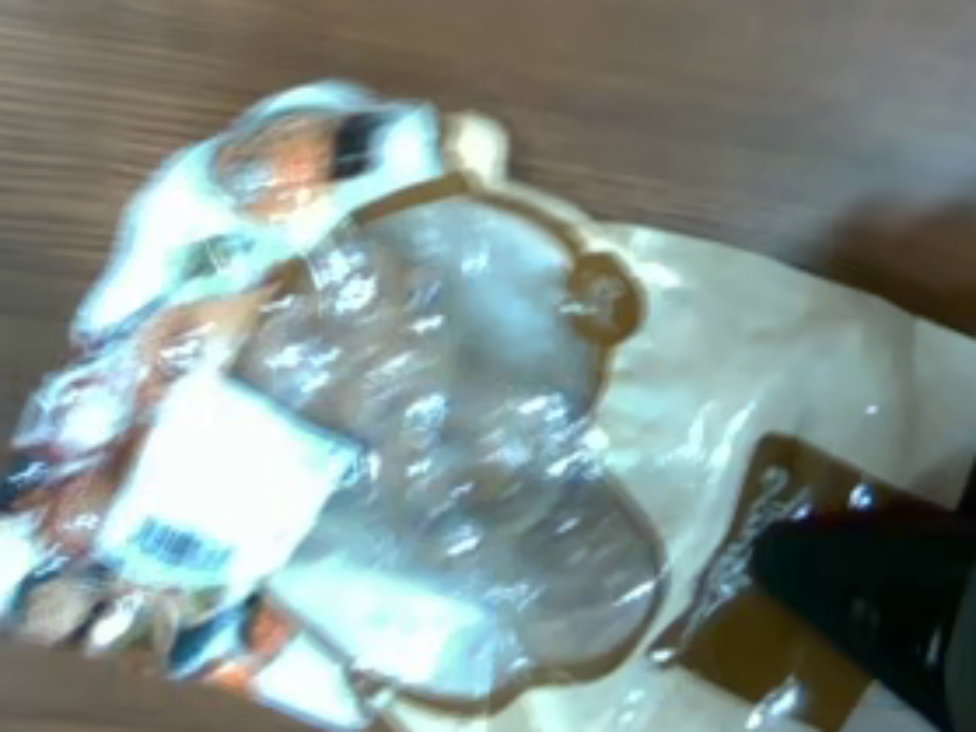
For my lab report, what is the width of the label at 239,467?
Answer: 44 millimetres
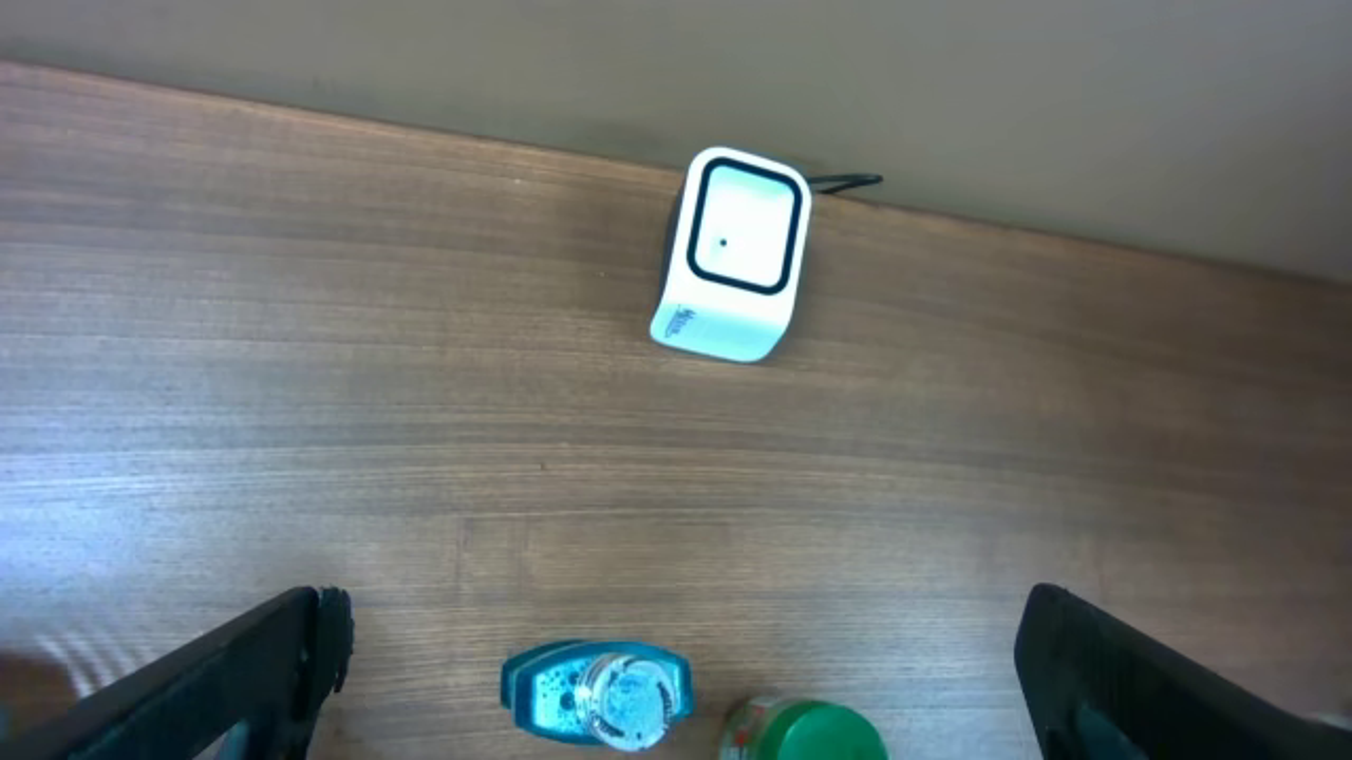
For my lab report, what is the width of the white scanner at 740,233?
Answer: 89 millimetres
